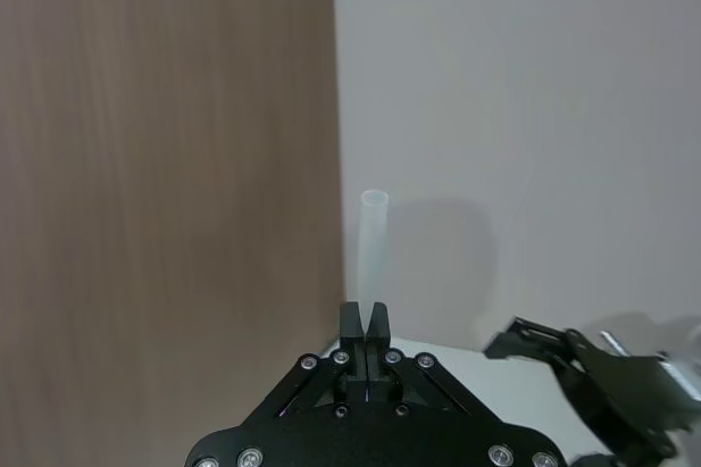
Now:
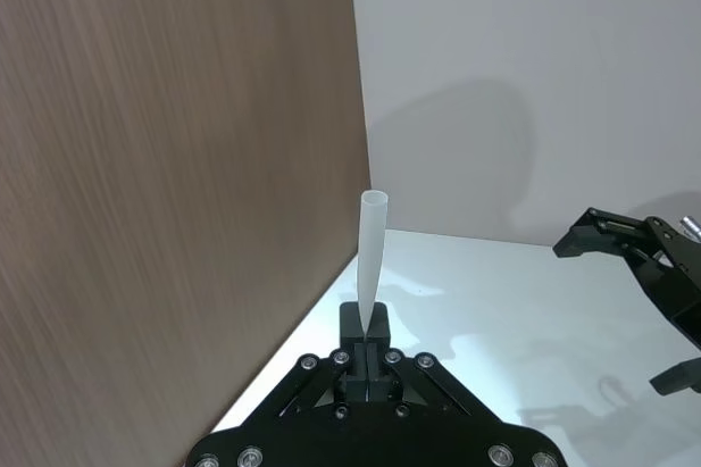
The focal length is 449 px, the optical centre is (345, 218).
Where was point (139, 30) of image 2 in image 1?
[151, 141]
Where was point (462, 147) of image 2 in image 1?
[431, 257]
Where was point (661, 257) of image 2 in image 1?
[576, 364]
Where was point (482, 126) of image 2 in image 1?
[448, 240]
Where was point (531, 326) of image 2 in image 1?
hidden
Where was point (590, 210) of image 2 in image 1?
[516, 319]
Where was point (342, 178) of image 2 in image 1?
[318, 279]
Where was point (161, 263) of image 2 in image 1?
[137, 345]
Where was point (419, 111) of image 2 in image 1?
[393, 223]
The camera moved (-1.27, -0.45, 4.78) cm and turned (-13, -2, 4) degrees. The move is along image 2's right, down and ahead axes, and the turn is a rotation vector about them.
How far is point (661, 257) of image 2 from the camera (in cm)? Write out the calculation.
In image 1: (576, 364)
Lens distortion: small
Without the rotation = (576, 364) rotated by (13, 2, -4) degrees = (592, 243)
Parallax in x = 592 - 661 = -69 px
Pixels from centre = 592 - 345 = 247 px
Depth = (focal length · move right - pixels from centre · move ahead) / parallax = (449 · (-1.27) - 247 · 4.78) / (-69) = (-570.23 - 1180.66) / (-69) = -1750.89 / (-69) = 25.4 cm
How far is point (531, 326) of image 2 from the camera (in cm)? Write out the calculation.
In image 1: hidden, so can't triangulate
Depth by eye ≈ 55.8 cm
